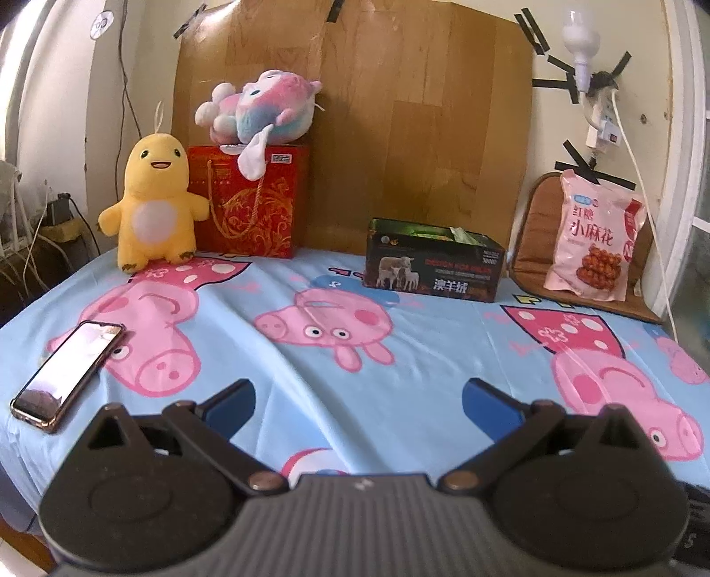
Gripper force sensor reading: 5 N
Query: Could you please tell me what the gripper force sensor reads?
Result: 5 N
Query: Measure the blue cartoon-pig bedsheet located at (275,373) to point (249,229), straight line. Give it in mm.
Result: Roughly 353 millimeters.
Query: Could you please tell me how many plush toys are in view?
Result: There are two plush toys.
Query: If you measured from the camera, how much farther would point (265,290) be than the blue cartoon-pig bedsheet located at (275,373), in mm?
Result: Looks like 151 millimeters.
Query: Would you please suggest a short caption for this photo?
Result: Assorted items on a cartoon-pig bedsheet
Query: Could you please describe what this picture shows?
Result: A black robot gripper faces a bed with a blue cartoon-pig sheet, on which there are plush toys, a red gift bag, a dark box, a pink snack bag and a phone.
